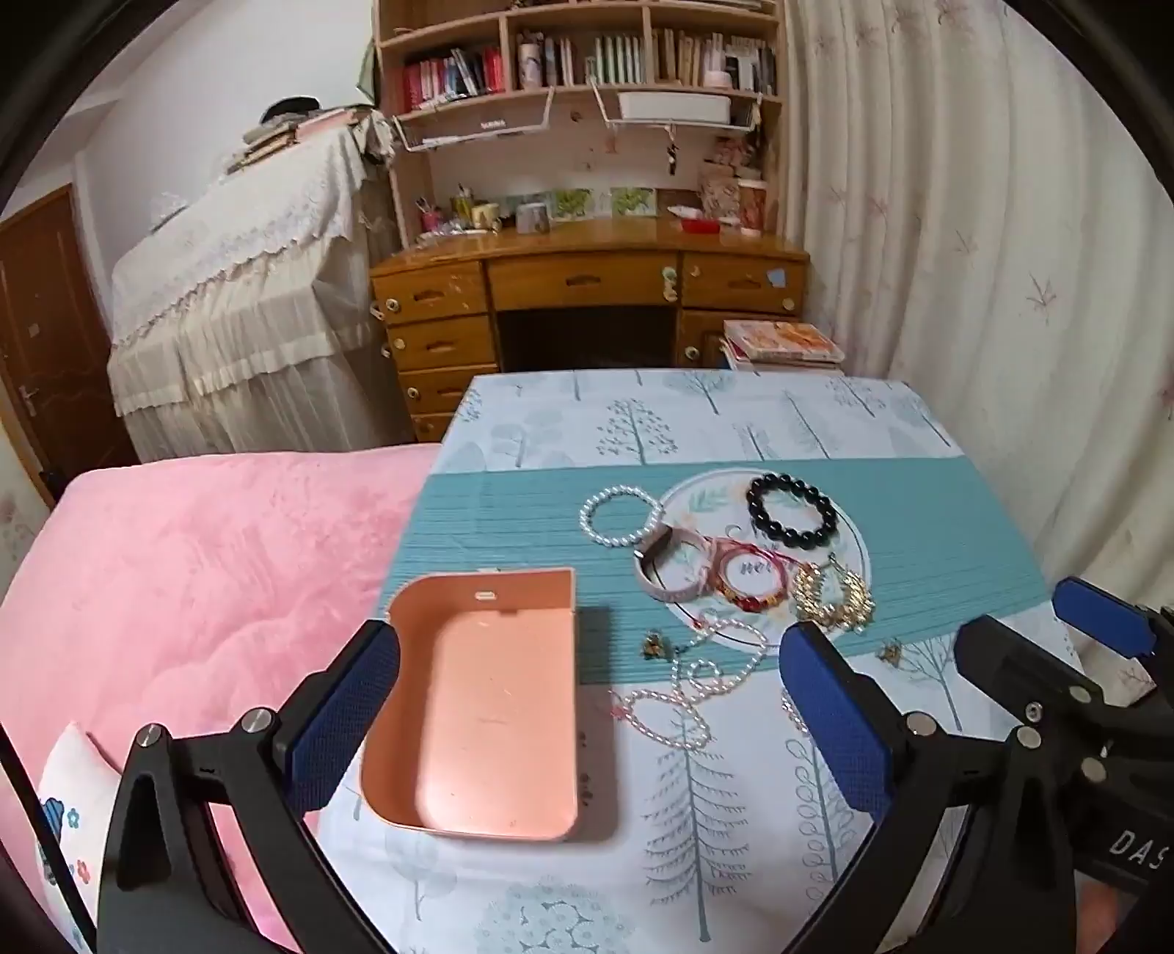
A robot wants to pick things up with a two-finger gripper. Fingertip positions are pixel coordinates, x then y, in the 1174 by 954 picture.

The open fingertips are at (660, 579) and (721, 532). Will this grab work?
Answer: No

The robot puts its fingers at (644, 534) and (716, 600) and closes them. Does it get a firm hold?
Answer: Yes

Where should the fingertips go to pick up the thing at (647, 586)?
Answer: [[619, 575], [726, 568]]

